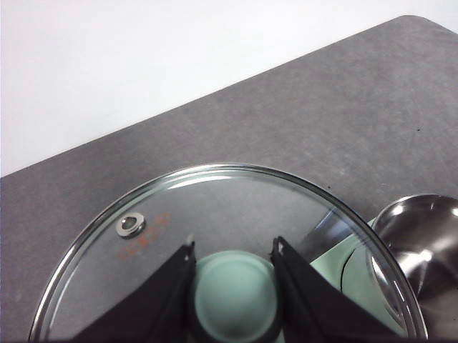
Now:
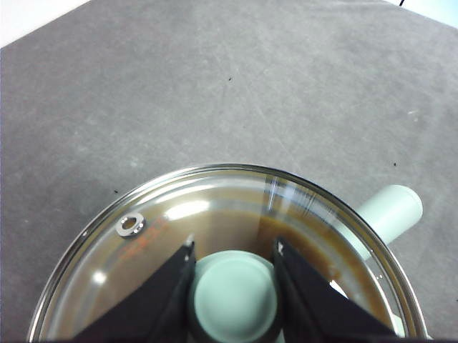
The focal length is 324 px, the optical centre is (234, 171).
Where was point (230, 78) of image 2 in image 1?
[418, 129]
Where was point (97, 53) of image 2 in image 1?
[319, 90]
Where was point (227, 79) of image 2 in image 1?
[416, 129]
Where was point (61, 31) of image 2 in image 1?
[295, 70]
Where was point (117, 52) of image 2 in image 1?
[333, 93]
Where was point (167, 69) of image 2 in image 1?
[369, 112]
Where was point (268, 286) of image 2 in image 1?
moved
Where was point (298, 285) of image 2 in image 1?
on the gripper
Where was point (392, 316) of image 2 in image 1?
out of view
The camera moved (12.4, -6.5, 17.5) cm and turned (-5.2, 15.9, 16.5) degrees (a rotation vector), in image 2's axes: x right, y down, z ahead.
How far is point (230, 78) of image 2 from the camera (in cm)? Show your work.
Same point in image 1: (418, 129)
Lens distortion: small
Corrected for the turn = (418, 129) rotated by (5.2, -15.9, -16.5) degrees = (295, 70)
Shift in x = 295 − 230 = 65 px
Pixels from centre = 295 − 234 = 61 px
Depth = (focal length × move right − pixels from centre × move ahead) ÷ shift = (324 × 12.4 − 61 × 17.5) ÷ 65 = (4017.6 − 1067.5) ÷ 65 = 2950.1 ÷ 65 = 45.4 cm
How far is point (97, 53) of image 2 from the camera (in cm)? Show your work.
Same point in image 1: (319, 90)
Lens distortion: small
Corrected for the turn = (319, 90) rotated by (5.2, -15.9, -16.5) degrees = (199, 52)
Shift in x = 199 − 97 = 102 px
Pixels from centre = 199 − 234 = -35 px
Depth = (focal length × move right − pixels from centre × move ahead) ÷ shift = (324 × 12.4 − (-35) × 17.5) ÷ 102 = (4017.6 − (-612.5)) ÷ 102 = 4630.1 ÷ 102 = 45.4 cm
